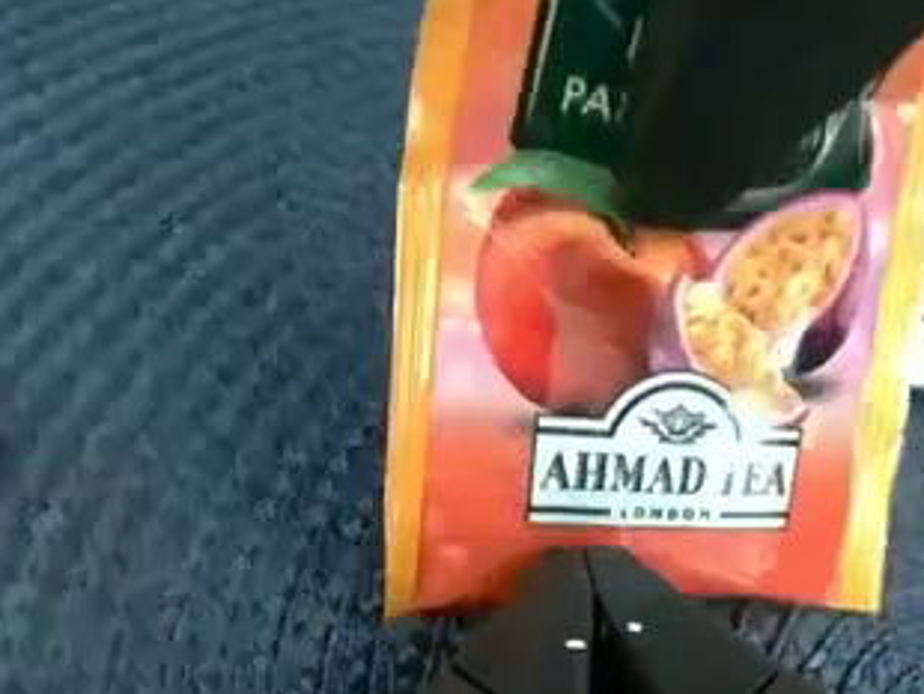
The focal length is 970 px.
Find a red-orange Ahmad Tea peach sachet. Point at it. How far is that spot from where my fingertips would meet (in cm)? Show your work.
Where the fingertips would meet: pixel (589, 591), depth: about 11.0 cm
Red-orange Ahmad Tea peach sachet: pixel (654, 397), depth: about 10.8 cm
Ahead = object depth - fingertip depth = 10.8 - 11.0 = -0.2 cm
Right of the fingertips: about 0.7 cm
Down from the fingertips: about -2.2 cm
Distance = sqrt(ahead^2 + right^2 + down^2) = sqrt((-0.2)^2 + 0.7^2 + (-2.2)^2) = 2.3 cm
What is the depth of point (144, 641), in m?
0.099
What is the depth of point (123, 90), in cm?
14.1
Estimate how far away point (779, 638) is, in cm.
11.9
